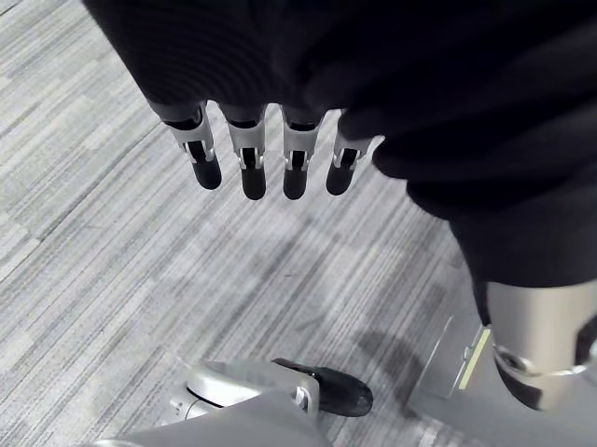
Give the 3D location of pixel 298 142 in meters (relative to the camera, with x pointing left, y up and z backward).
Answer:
(0.003, 0.045, -0.137)

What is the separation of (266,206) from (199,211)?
0.14 meters

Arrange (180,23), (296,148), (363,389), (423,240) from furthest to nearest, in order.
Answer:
(423,240), (363,389), (296,148), (180,23)

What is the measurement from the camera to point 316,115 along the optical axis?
0.323 ft

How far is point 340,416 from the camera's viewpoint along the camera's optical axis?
1.586 feet

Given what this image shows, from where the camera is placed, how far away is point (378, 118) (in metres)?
0.06

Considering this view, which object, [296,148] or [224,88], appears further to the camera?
[296,148]

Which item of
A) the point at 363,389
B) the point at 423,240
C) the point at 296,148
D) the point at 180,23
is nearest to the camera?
the point at 180,23

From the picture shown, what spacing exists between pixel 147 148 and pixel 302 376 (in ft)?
2.04

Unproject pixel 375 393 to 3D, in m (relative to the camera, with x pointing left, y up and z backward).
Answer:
(-0.124, -0.282, -0.496)

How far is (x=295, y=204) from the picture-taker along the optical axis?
611 mm

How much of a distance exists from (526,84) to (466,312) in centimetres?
53.7

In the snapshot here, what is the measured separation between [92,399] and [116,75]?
751 mm

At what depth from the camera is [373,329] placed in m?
0.53

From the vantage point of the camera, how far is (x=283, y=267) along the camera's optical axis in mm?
566

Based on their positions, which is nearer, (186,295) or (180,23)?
(180,23)

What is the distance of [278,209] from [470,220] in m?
0.53

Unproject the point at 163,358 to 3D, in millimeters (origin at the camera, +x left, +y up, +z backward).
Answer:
(255, -224, -508)

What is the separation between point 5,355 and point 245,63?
735mm

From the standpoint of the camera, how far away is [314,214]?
604 millimetres

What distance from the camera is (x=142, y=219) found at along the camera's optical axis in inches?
23.45

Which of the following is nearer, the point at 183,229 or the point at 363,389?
the point at 363,389

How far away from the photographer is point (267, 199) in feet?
2.02
